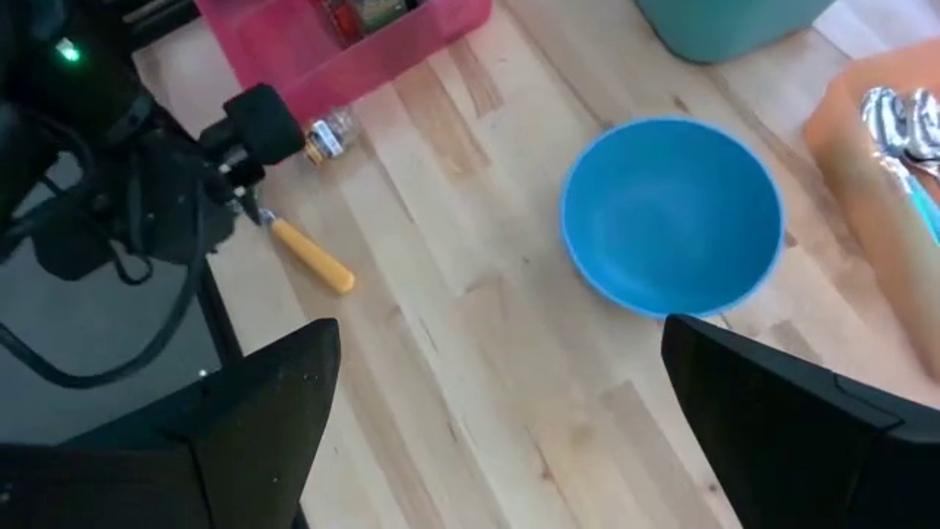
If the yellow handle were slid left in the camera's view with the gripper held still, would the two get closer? no
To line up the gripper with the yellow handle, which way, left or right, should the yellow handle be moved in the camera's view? right
